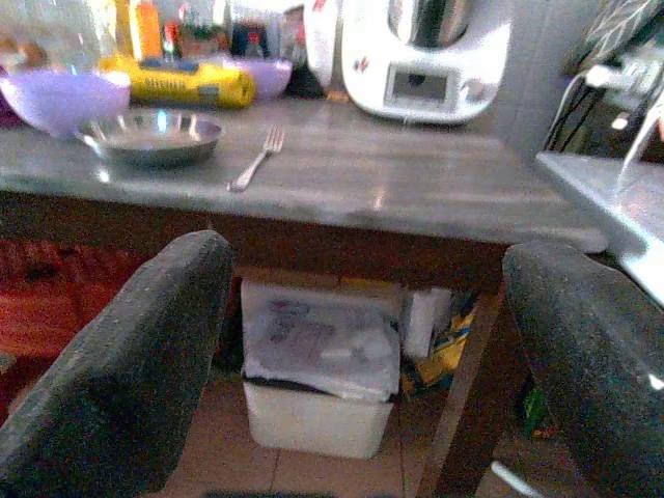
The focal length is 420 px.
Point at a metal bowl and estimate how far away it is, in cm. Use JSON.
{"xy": [162, 137], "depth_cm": 52.0}
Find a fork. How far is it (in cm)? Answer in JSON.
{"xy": [273, 144], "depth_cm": 55.4}
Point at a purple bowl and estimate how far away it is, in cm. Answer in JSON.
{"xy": [54, 103], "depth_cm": 47.4}
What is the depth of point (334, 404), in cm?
86.0
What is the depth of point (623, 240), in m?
0.43
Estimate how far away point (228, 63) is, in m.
0.84
